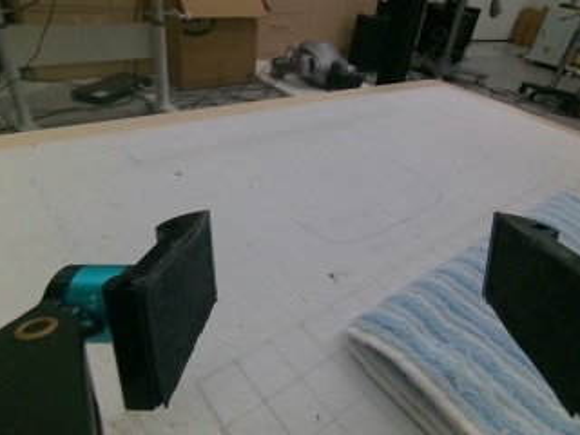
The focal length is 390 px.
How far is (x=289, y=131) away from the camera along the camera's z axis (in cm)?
41.5

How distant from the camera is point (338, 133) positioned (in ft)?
1.402

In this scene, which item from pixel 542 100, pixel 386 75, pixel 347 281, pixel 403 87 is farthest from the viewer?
pixel 542 100

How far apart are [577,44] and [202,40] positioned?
10.478ft

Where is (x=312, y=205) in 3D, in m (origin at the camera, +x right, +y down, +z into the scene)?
(0.018, -0.009, 0.302)

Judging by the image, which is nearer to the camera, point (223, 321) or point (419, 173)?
point (223, 321)

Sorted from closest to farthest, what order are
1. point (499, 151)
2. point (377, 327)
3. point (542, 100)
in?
point (377, 327) → point (499, 151) → point (542, 100)

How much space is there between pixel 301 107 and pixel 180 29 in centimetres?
196.9

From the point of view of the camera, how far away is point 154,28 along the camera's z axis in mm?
1760

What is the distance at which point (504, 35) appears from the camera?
433.8 cm

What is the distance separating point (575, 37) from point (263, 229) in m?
4.045

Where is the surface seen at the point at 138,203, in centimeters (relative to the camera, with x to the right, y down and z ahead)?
(-10.5, -0.9, 28.0)

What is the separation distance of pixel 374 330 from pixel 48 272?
176mm

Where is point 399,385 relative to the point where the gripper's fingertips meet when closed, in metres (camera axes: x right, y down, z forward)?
(0.035, 0.071, 0.068)

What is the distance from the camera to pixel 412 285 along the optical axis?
22.5 centimetres

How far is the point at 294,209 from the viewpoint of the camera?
0.296 metres

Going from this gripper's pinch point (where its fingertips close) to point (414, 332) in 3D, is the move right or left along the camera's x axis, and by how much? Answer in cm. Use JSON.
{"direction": "right", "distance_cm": 4.8}

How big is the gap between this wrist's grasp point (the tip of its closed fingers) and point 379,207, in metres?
0.206

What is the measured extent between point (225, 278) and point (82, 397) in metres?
0.182

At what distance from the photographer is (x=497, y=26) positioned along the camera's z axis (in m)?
4.226

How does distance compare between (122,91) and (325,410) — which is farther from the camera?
(122,91)

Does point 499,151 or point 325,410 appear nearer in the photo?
point 325,410

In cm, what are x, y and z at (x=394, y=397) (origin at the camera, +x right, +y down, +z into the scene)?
(4.7, 8.2, 17.6)

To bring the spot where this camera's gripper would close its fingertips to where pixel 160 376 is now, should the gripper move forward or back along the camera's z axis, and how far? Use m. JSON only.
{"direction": "back", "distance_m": 0.041}

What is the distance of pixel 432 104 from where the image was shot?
0.561 m

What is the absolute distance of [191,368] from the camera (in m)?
0.180

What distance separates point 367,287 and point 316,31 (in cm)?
305.1
